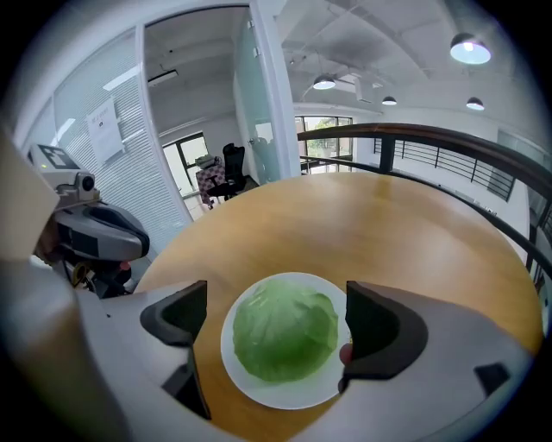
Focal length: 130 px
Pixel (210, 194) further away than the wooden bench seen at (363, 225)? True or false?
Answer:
True.
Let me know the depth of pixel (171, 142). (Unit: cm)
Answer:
284.3 cm.
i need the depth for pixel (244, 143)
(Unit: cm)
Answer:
309.4 cm.
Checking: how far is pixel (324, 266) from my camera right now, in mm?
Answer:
184 mm.
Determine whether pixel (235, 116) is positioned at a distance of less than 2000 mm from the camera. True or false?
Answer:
False.
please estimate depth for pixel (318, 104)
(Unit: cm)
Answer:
320.0 cm.
